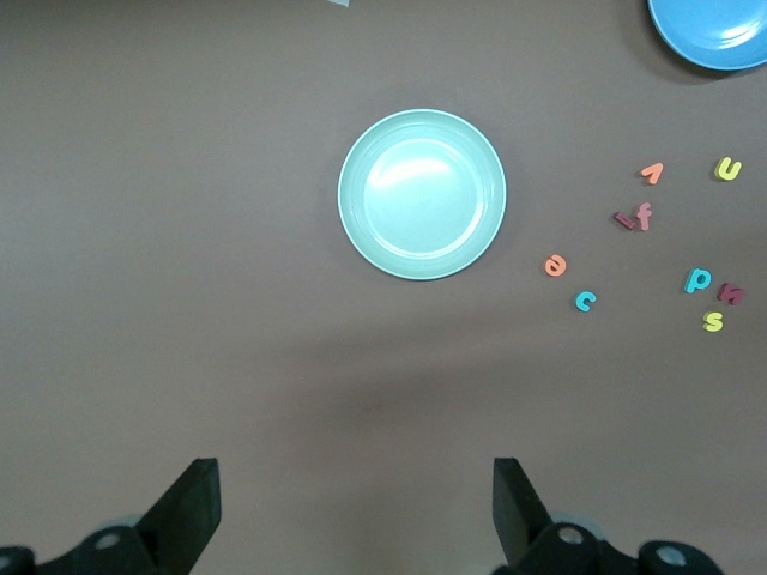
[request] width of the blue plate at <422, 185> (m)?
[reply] 0.196 metres
